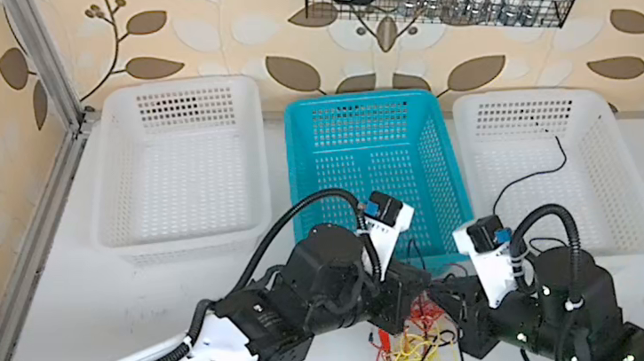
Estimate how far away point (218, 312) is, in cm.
59.2
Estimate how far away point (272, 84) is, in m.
1.200
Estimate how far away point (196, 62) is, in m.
1.174
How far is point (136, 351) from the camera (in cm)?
52.7
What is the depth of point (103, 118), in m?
1.094
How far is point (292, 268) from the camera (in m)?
0.620
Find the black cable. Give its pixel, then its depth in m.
(555, 169), 1.123 m
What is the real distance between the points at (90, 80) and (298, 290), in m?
0.789
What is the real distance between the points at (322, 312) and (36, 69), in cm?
78.7
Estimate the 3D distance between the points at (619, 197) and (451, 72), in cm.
36.3
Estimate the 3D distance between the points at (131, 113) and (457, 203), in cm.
58.5
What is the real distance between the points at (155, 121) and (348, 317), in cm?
64.3
